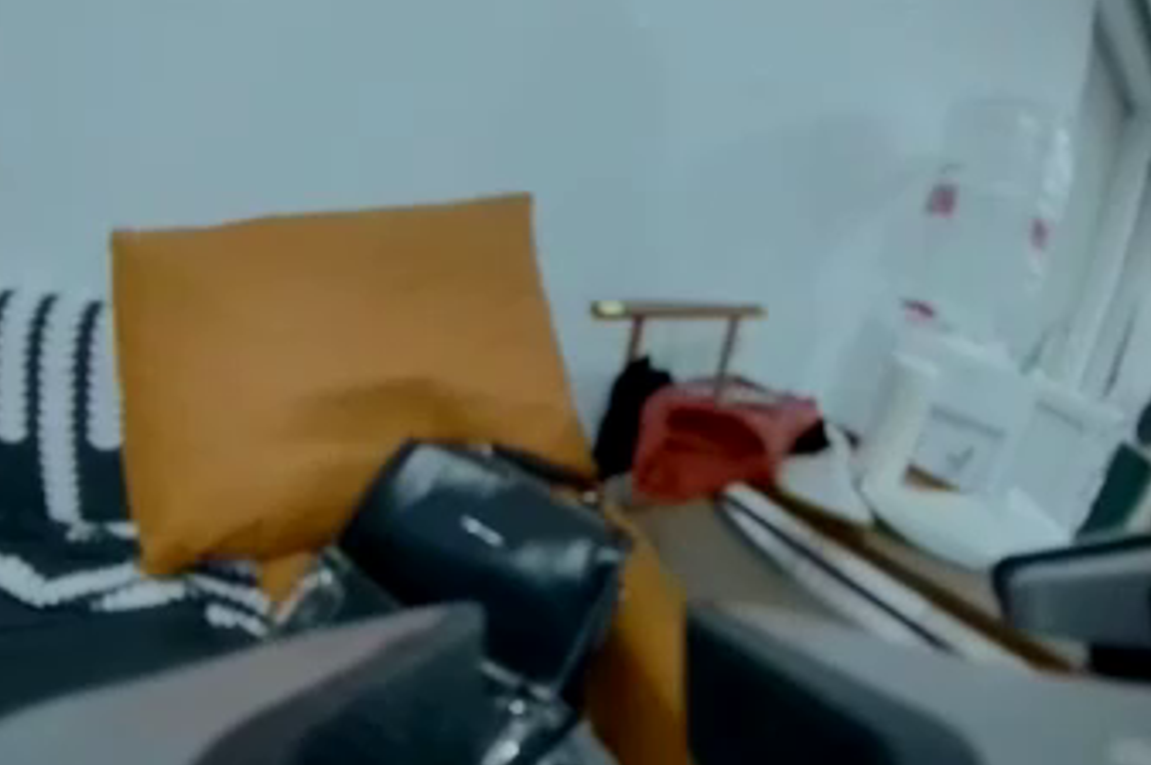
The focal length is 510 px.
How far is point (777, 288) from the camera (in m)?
0.966
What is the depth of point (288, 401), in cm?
46.3
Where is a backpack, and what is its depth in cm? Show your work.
Location: (473, 541)
Endpoints: (378, 479), (608, 628)
Size in pixels = √((608 - 378)² + (628 - 479)²) = 274 px
True size ≈ 24.0 cm
Distance = focal length · true size / size in pixels = 510 · 24.0 / 274 = 44.7 cm
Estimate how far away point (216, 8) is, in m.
0.453
